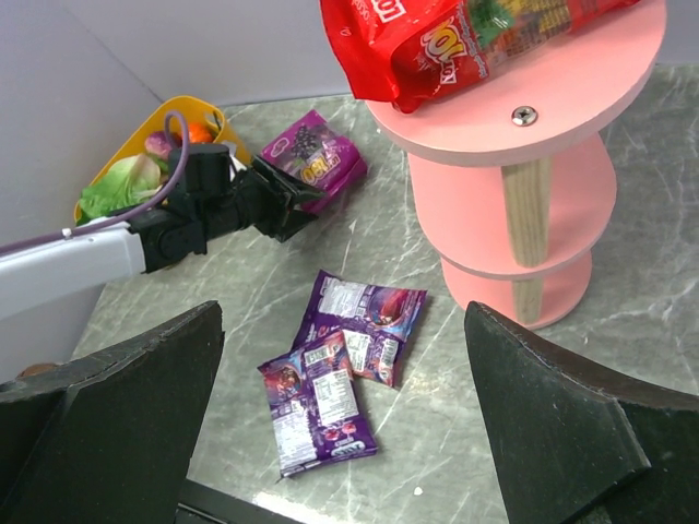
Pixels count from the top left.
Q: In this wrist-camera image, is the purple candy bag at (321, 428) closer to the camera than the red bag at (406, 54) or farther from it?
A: Farther.
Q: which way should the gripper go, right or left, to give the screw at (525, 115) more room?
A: Left.
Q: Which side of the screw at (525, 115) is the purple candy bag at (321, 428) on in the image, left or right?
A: Left.
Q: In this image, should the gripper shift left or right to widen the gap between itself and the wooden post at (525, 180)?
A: Left.
